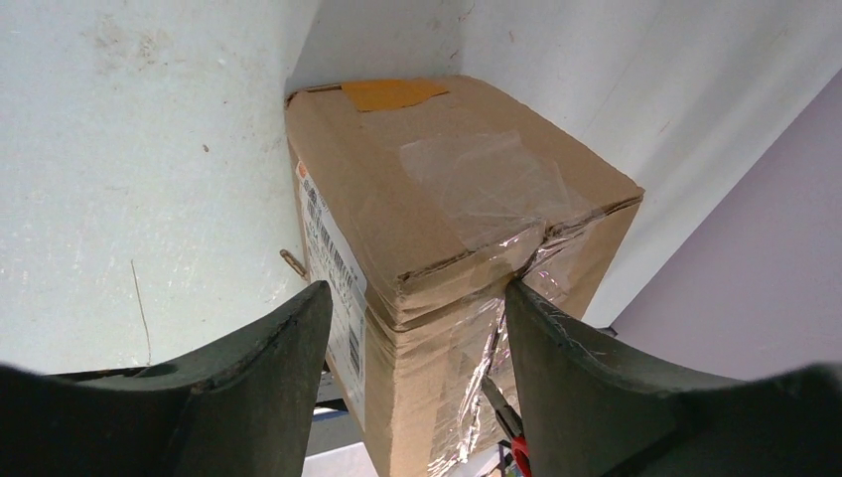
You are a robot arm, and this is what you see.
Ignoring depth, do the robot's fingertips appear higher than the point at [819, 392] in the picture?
yes
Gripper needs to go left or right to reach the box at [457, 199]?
right
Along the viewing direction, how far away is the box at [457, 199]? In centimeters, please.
14 cm
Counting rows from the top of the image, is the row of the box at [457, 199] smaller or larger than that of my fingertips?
smaller
